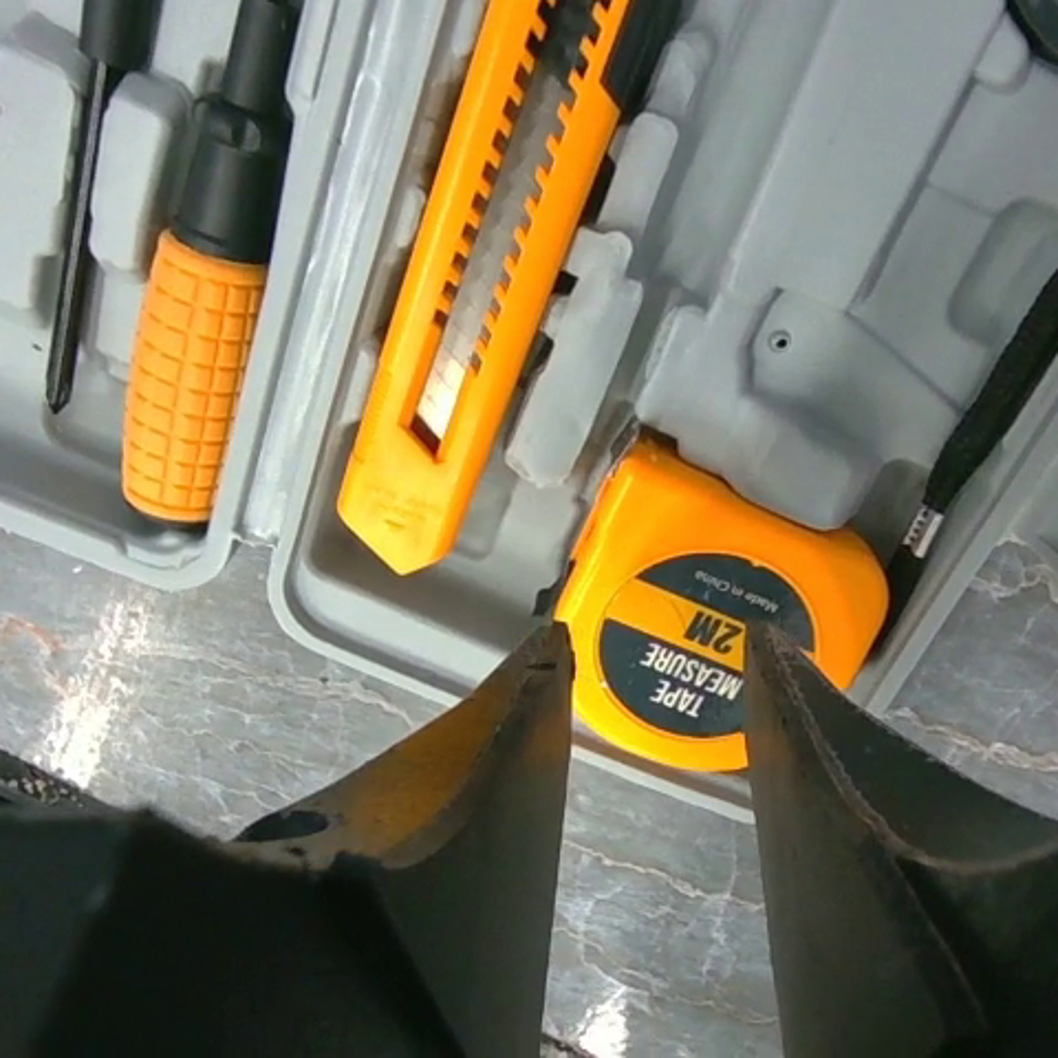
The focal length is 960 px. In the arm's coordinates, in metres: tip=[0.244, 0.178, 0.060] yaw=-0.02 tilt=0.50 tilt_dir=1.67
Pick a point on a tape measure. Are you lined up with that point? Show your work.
Tape measure: pixel (693, 563)
Going straight down, the gripper lands at: (669, 575)
Error right in the image ≈ 0.004 m
Error up in the image ≈ 0.002 m
Image right, in the arm's axes = (cos(yaw), sin(yaw)) = (cos(-0.02), sin(-0.02)) = (1.000, -0.020)
Image up, in the arm's axes = (-sin(yaw), cos(yaw)) = (0.020, 1.000)
Move = error right * image right + error up * image up = 0.004 * (1.000, -0.020) + 0.002 * (0.020, 1.000) = (0.004, 0.002) m
Goal = tip + move = (0.244, 0.178) + (0.004, 0.002) = (0.248, 0.180) m
Distance to move = sqrt(0.004^2 + 0.002^2) = 0.004 m
Lined up (within 0.02 m)? 0.004 < 0.02, so yes
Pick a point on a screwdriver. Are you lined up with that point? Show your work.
Screwdriver: pixel (206, 285)
Going straight down, the gripper lands at: (669, 575)
Error right in the image ≈ -0.079 m
Error up in the image ≈ 0.050 m
Image right, in the arm's axes = (cos(yaw), sin(yaw)) = (cos(-0.02), sin(-0.02)) = (1.000, -0.020)
Image up, in the arm's axes = (-sin(yaw), cos(yaw)) = (0.020, 1.000)
Move = error right * image right + error up * image up = -0.079 * (1.000, -0.020) + 0.050 * (0.020, 1.000) = (-0.078, 0.052) m
Goal = tip + move = (0.244, 0.178) + (-0.078, 0.052) = (0.166, 0.230) m
Distance to move = sqrt((-0.078)^2 + 0.052^2) = 0.094 m
Lined up (within 0.02 m)? 0.094 >= 0.02, so no
